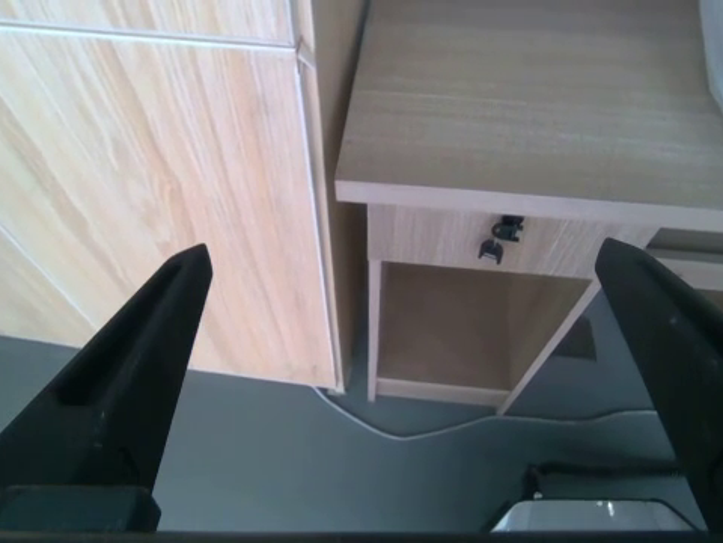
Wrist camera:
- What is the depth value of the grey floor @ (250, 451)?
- 103.1 centimetres
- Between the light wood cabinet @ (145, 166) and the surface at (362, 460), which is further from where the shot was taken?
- the surface at (362, 460)
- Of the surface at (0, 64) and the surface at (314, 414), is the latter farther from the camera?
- yes
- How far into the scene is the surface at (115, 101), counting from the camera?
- 46.3 centimetres
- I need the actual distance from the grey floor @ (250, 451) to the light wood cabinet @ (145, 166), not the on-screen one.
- 69.6 centimetres
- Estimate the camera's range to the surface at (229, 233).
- 61.0 centimetres
